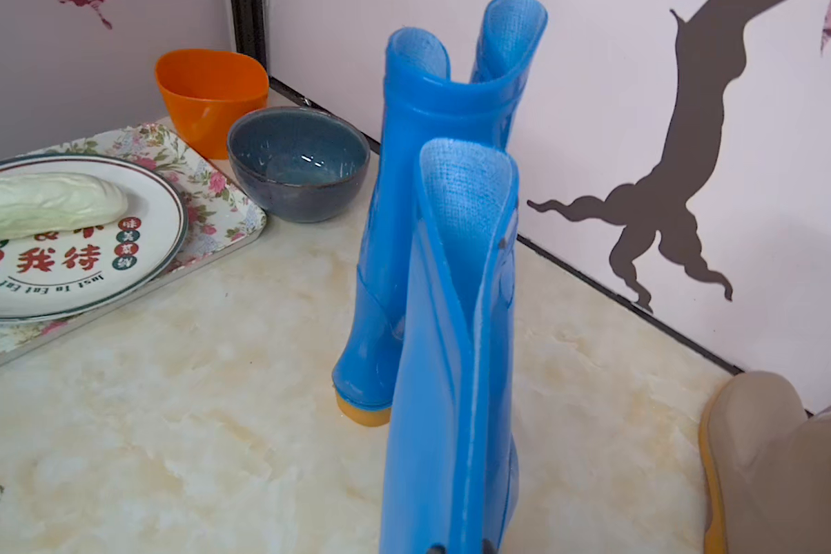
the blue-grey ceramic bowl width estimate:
14 centimeters
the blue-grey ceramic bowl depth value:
53 centimeters
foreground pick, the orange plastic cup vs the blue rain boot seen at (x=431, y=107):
the blue rain boot
